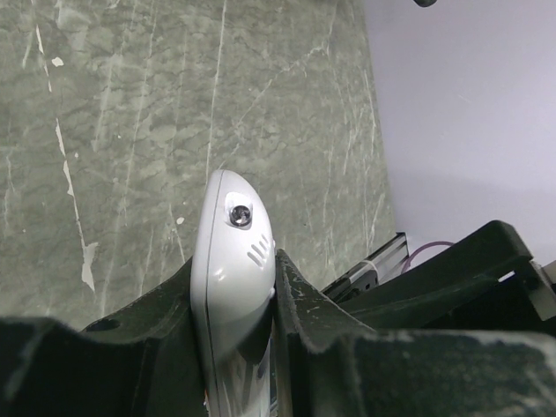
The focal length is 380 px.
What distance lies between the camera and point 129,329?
71mm

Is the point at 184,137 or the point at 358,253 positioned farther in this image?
the point at 358,253

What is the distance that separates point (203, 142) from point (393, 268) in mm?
477

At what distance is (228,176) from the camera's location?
0.108 m

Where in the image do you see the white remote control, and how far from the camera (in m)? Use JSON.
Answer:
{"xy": [234, 262], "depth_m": 0.096}

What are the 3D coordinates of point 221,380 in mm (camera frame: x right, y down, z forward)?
(-16, 48, 105)

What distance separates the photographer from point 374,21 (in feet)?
2.353

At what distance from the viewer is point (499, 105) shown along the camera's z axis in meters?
0.634

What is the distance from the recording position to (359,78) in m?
0.658

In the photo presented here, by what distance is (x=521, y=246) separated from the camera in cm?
16.7

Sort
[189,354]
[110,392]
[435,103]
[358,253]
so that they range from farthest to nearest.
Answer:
[435,103], [358,253], [189,354], [110,392]

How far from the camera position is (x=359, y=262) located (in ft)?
1.956

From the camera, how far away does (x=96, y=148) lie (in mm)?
257

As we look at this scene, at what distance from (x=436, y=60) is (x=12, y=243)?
689 millimetres

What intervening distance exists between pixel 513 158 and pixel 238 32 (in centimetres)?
50.1

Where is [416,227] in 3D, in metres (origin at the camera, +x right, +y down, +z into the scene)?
(0.267, 0.036, 0.747)

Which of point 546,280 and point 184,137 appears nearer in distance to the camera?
point 546,280

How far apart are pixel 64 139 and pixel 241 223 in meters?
0.196
